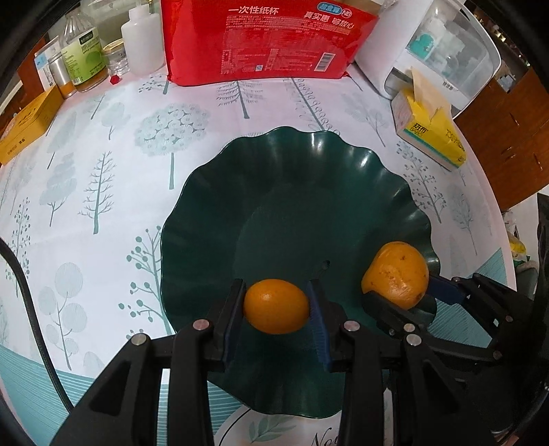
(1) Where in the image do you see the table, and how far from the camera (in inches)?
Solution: (102, 144), 7 inches
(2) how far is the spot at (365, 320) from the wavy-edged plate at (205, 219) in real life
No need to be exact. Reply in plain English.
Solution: Measured in 3D, the distance from the wavy-edged plate at (205, 219) to the spot at (365, 320) is 6 inches.
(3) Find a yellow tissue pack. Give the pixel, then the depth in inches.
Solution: (428, 134), 9 inches
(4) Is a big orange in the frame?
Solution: yes
